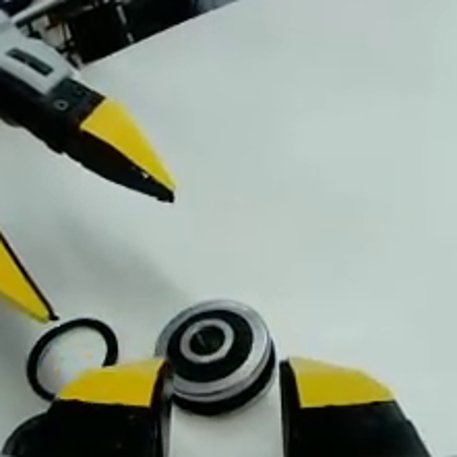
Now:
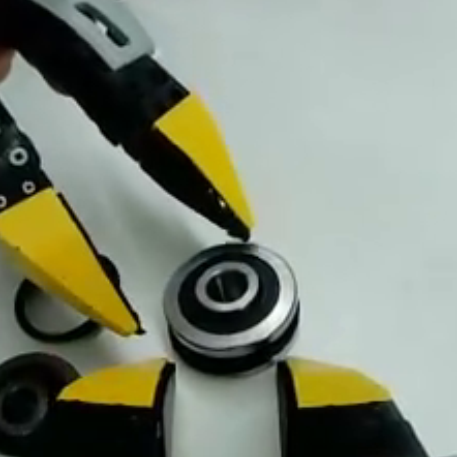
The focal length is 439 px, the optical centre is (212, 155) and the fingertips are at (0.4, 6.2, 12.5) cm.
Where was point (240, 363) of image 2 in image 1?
[225, 404]
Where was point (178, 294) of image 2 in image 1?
[166, 350]
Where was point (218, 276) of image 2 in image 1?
[198, 332]
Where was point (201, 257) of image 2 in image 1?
[182, 317]
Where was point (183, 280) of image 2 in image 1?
[168, 338]
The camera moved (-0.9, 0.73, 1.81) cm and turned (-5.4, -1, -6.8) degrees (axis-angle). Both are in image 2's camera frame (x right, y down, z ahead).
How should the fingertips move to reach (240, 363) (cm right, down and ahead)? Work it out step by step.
Same point in image 1: (225, 404)
Lens distortion: too large to triangulate
Estimated depth ≈ 11.9 cm
Right of the camera ≈ 0.8 cm
Down from the camera ≈ 6.1 cm
Offset = (right, down, depth) − fingertips = (0.8, 6.1, 11.9) − (0.4, 6.2, 12.5) = (0.4, -0.1, -0.6) cm
Between the fingers? yes
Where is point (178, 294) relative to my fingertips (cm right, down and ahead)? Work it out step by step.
Same point in image 1: (166, 350)
Lens distortion: too large to triangulate
Estimated depth ≈ 13.3 cm
Right of the camera ≈ -1.1 cm
Down from the camera ≈ 4.4 cm
Offset = (right, down, depth) − fingertips = (-1.1, 4.4, 13.3) − (0.4, 6.2, 12.5) = (-1.5, -1.8, 0.8) cm
Between the fingers? maybe
